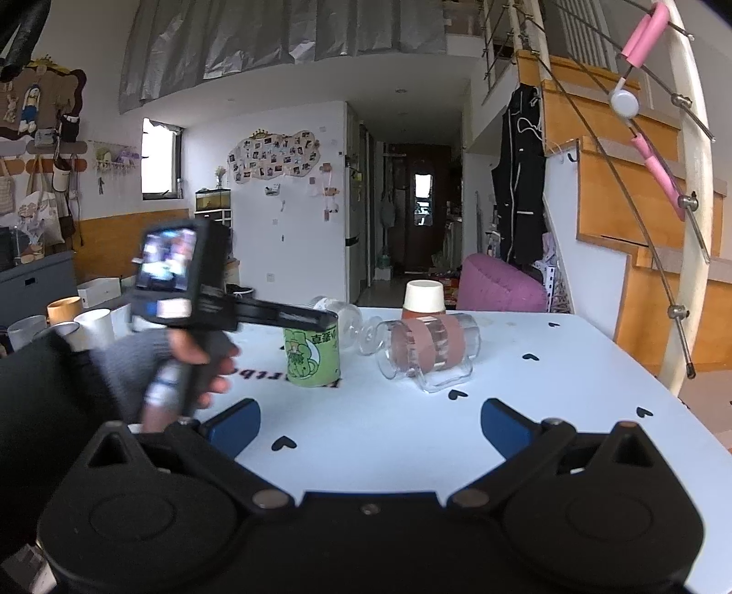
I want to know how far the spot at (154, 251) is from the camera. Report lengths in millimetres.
Approximately 209 millimetres
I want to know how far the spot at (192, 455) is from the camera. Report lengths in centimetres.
Approximately 6.6 centimetres
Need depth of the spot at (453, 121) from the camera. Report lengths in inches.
Approximately 122.9 inches
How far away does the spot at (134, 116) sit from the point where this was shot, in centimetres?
Approximately 195.4 centimetres
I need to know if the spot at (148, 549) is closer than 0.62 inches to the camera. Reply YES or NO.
NO
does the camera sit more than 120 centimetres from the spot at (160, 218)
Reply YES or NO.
YES
